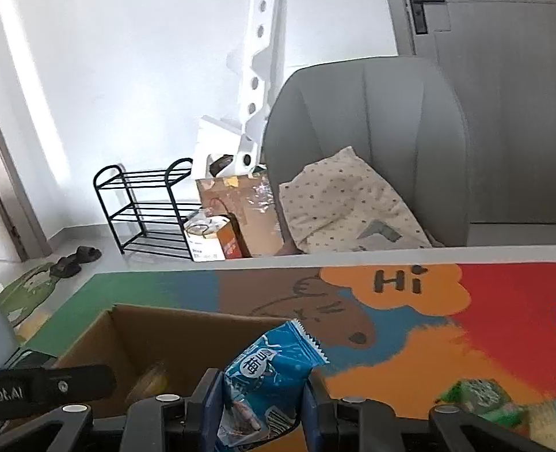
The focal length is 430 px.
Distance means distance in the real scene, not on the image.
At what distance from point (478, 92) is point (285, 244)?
3.965 feet

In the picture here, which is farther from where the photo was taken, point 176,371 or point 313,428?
point 176,371

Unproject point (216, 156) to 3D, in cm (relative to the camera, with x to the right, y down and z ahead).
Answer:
(-28.3, -32.5, 196.7)

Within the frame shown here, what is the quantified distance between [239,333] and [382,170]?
806 millimetres

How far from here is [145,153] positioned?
2280 millimetres

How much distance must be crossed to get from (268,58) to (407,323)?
1607 mm

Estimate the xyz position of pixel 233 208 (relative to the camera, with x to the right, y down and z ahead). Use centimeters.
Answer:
(-19.4, -7.7, 188.1)

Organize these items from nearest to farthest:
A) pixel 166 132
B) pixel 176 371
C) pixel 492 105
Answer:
pixel 176 371
pixel 492 105
pixel 166 132

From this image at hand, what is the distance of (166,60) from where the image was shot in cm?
198.5

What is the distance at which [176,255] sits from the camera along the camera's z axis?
7.271ft

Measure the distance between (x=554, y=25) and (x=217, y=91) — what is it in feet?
5.10

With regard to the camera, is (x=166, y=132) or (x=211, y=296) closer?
(x=211, y=296)

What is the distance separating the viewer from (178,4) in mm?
1827

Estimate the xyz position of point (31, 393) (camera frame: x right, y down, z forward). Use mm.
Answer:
(-92, 60, 132)

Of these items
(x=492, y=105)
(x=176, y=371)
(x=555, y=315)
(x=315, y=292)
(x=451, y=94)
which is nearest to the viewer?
(x=176, y=371)

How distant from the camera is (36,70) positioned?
2.24m

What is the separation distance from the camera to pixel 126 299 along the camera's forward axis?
518mm

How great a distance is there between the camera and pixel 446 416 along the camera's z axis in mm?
82

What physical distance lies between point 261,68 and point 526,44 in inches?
44.74

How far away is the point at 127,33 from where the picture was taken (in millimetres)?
1966

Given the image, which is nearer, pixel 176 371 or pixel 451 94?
pixel 176 371

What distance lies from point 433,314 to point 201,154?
5.355ft

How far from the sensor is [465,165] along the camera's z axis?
2.726 feet
